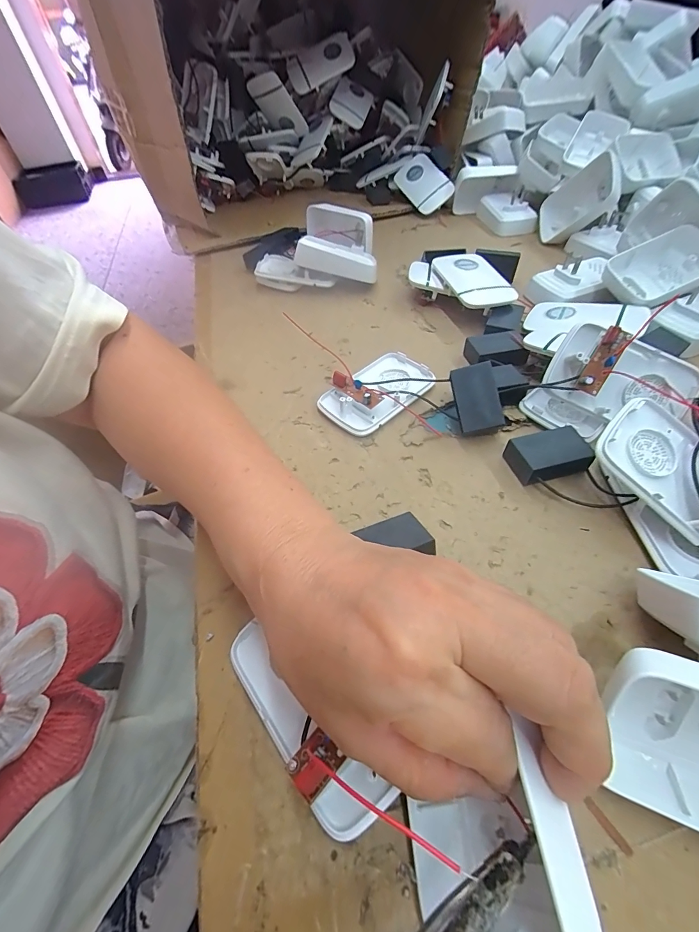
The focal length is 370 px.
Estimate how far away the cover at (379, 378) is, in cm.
30.6
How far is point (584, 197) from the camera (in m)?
0.424
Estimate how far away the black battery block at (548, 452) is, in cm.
25.1
